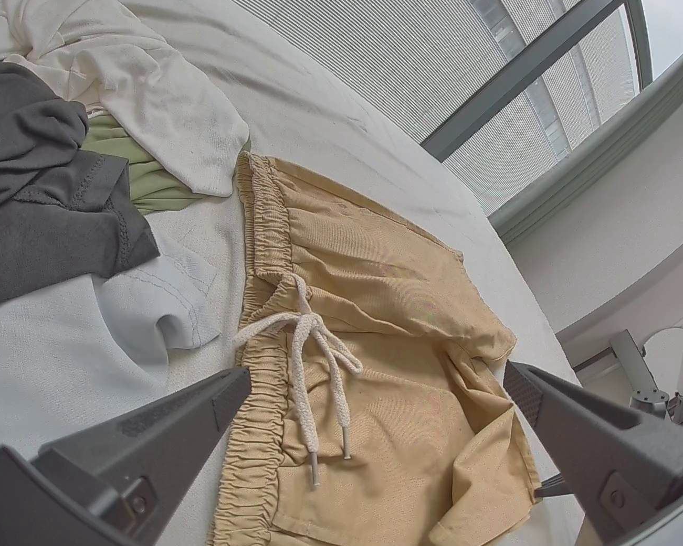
Euclidean distance the surface at (547,298) to the surface at (553,27): 172.1 centimetres.
estimated depth of the surface at (606,272): 132.8 centimetres.
which farther the surface at (318,33) or the surface at (240,45): The surface at (318,33).
camera range to the surface at (547,298): 162.7 centimetres.
